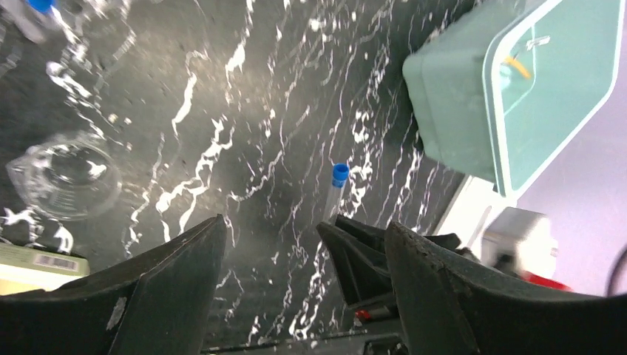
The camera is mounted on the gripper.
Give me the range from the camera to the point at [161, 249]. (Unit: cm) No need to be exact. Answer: roughly 10 centimetres
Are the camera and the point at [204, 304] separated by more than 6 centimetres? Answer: yes
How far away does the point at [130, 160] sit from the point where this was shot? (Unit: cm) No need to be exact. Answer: roughly 30 centimetres
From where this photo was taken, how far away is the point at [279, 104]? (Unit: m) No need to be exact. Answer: roughly 0.36 metres
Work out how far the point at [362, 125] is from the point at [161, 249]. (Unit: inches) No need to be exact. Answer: roughly 14 inches
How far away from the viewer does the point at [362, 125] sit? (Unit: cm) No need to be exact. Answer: roughly 43 centimetres
